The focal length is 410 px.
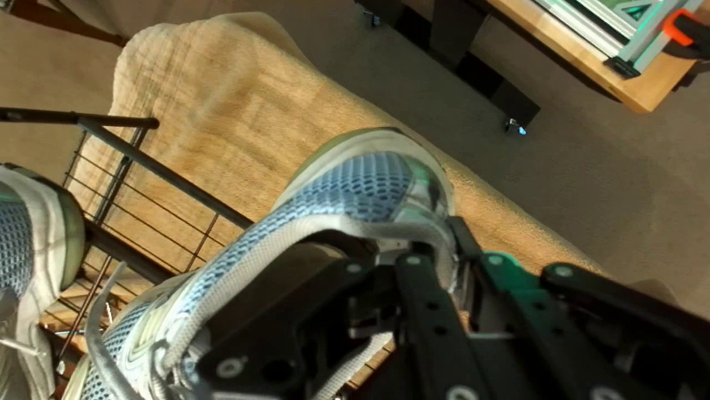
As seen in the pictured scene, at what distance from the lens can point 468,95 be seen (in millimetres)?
1292

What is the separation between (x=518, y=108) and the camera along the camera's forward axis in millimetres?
1208

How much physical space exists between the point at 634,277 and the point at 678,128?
485 mm

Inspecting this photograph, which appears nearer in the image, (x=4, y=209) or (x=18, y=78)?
(x=4, y=209)

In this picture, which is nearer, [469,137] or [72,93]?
[469,137]

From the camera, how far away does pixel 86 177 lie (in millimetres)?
642

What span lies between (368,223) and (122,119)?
1.790 feet

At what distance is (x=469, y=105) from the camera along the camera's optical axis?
1.297m

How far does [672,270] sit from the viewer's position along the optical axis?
4.298ft

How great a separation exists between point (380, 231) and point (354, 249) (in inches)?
0.86

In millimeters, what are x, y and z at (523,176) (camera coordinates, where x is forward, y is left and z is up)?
(1310, -533, 79)

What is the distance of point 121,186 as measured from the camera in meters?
0.633

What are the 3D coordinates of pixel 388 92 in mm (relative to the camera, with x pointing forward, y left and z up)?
(1322, -99, 354)

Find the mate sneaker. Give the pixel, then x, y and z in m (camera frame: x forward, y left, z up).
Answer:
[22,239], at (0.258, 0.212, -0.024)

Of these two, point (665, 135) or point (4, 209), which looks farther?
point (665, 135)

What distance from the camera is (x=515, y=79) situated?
126.9 cm

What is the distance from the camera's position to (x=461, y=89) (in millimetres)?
1292

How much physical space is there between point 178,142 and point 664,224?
1426 millimetres
